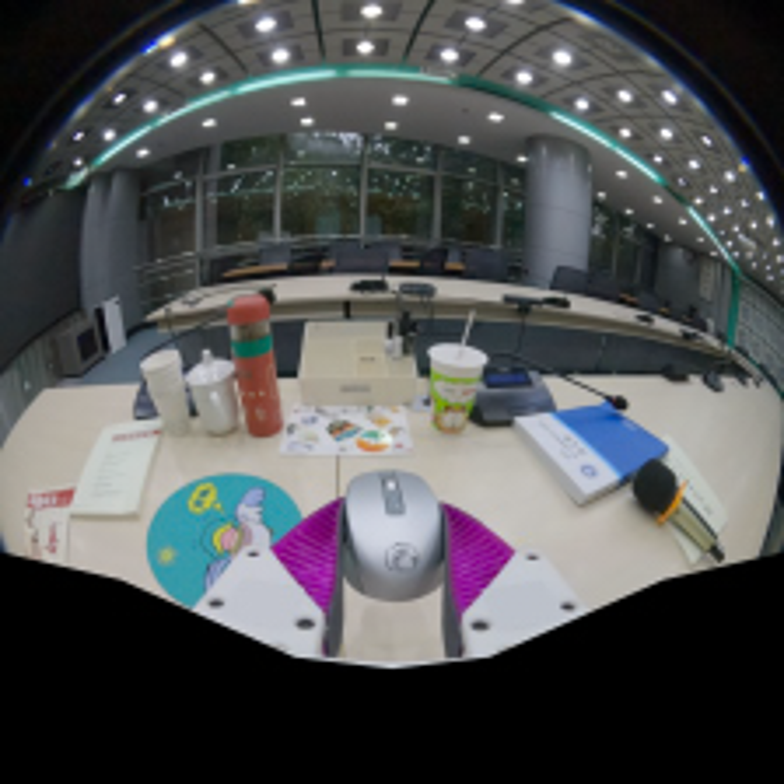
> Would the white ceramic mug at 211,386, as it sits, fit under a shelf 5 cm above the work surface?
no
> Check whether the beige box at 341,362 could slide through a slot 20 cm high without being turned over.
yes
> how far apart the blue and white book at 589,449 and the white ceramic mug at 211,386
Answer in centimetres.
61.9 cm
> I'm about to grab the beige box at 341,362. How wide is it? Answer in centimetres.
22.8 cm
